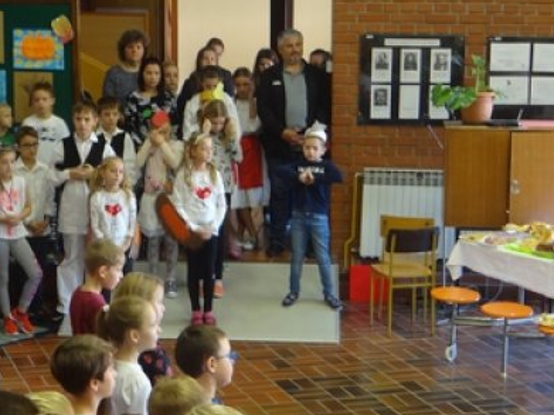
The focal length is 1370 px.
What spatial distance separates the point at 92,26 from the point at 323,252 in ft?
21.6

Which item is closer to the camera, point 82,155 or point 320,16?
point 82,155

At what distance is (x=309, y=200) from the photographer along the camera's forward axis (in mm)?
10336

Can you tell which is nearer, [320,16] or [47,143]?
[47,143]

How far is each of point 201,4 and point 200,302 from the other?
7.52 m

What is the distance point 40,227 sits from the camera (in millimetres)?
9884

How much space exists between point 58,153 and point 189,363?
5512 mm

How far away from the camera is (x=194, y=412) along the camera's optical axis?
3.74m

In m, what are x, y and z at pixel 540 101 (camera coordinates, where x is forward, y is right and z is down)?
(11.83, 2.26, -0.91)

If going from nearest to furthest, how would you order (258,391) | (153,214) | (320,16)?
(258,391), (153,214), (320,16)

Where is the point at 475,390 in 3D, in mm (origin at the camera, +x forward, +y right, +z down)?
(8706, 1265, 1165)

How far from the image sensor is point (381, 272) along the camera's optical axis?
402 inches

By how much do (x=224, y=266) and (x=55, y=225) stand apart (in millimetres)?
1679

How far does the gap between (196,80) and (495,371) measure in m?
3.50

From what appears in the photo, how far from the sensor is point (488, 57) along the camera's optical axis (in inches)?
463

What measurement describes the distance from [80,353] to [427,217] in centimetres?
733

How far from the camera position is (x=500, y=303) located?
9.09 metres

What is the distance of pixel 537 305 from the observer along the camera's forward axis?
11096 mm

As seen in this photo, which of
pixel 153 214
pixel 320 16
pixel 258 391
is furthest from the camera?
pixel 320 16

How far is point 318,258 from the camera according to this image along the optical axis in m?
10.6

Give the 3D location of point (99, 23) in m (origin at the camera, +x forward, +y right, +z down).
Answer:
(16.03, -2.05, -2.13)

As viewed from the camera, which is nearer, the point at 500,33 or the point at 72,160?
the point at 72,160

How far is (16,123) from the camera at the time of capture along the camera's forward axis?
34.5 ft
